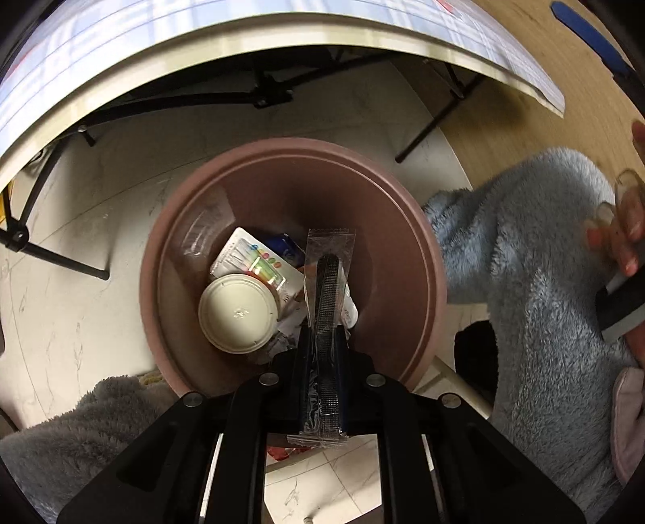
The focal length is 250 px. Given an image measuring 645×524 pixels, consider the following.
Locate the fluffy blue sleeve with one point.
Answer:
[536, 250]

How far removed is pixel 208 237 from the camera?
0.243 metres

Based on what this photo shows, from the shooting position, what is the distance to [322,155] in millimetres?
210

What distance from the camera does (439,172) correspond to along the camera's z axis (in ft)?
2.267

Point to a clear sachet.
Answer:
(329, 282)

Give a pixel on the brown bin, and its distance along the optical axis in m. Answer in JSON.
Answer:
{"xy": [419, 258], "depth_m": 0.232}

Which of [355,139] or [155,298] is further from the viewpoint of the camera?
[355,139]

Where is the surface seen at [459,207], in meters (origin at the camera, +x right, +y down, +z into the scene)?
(0.172, -0.076, 0.269)

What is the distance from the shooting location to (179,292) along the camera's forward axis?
0.656 ft

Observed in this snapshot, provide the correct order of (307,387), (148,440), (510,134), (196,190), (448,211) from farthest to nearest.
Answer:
(510,134) → (448,211) → (196,190) → (307,387) → (148,440)

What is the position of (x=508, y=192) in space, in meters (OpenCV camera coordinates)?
(0.195, -0.078, 0.196)

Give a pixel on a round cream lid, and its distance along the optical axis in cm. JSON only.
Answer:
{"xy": [238, 312], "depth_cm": 27.7}

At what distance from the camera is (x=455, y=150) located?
72.8 centimetres

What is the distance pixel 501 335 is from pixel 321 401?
198 mm

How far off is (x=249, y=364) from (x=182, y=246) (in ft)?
0.571

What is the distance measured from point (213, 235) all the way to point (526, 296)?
315mm

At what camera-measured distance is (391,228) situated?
251mm

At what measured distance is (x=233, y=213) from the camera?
25.9 centimetres

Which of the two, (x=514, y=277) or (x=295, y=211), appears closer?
(x=514, y=277)

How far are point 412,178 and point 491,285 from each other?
528mm

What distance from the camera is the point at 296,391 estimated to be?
76 millimetres
